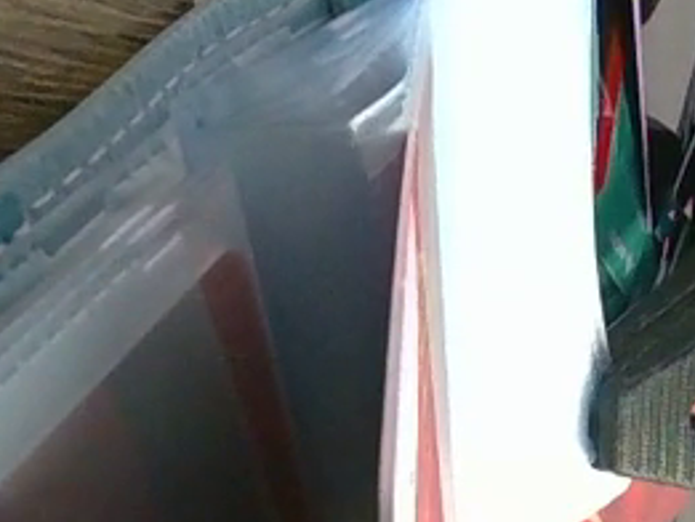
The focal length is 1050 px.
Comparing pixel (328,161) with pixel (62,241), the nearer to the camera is pixel (62,241).
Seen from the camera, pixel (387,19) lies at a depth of 3.9 in.
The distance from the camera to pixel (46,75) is 3.0 in.
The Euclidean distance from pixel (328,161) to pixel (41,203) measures 1.2 in.
